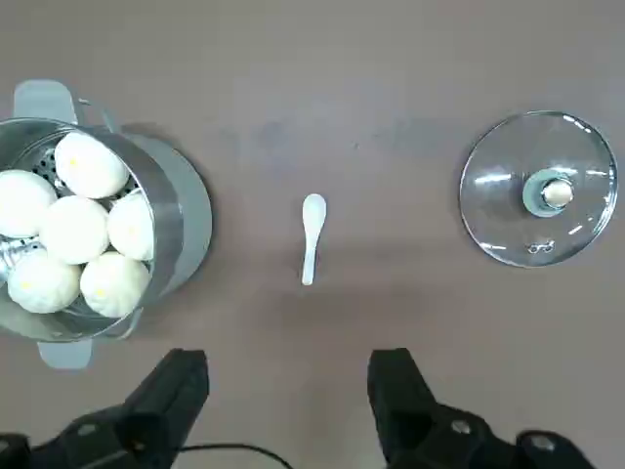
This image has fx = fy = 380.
From the camera, how far is the spot at pixel x=413, y=135, in meters? Reply in plain English.

Somewhere near 0.568 m.

Tell me the distance between the camera and the spot at pixel x=383, y=27. Use meters. Reply in plain English.

It's about 0.545 m away.

Give me the depth of the spoon seen at x=312, y=229. Use meters. Reply in plain English.

0.585 m or so.

Looking at this photo, is the spot at pixel x=185, y=39 or the spot at pixel x=287, y=388 farther from where the picture was taken? Reply in plain English.

I think the spot at pixel x=287, y=388.

How far does the spot at pixel x=587, y=339 lie from the point of view of this shot, in meters? Reply in plain English.

I'd estimate 0.613 m.

ok so the spot at pixel x=313, y=447 and the spot at pixel x=307, y=92, which one is further away from the camera in this shot
Reply in plain English.

The spot at pixel x=313, y=447 is further away.

